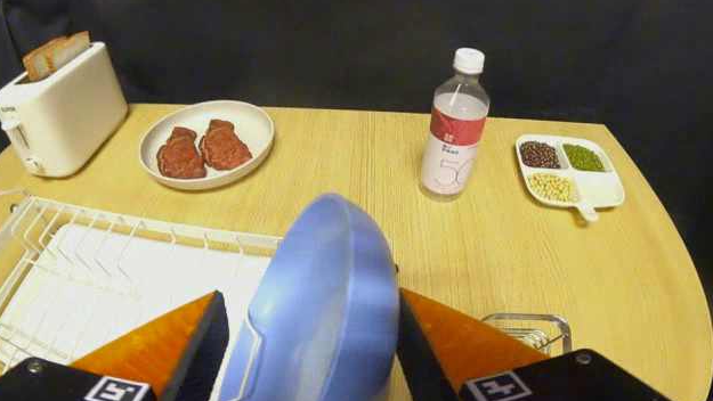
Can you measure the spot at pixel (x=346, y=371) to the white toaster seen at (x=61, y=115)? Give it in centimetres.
50.7
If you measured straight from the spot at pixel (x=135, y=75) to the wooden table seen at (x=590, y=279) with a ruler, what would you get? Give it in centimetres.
87.1
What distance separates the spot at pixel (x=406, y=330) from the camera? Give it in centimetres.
12.9
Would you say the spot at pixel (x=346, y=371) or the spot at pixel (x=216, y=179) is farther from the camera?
spot at pixel (x=216, y=179)
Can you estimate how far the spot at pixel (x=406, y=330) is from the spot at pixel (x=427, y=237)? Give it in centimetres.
26.7
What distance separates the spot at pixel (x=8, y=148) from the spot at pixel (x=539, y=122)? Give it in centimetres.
97.0
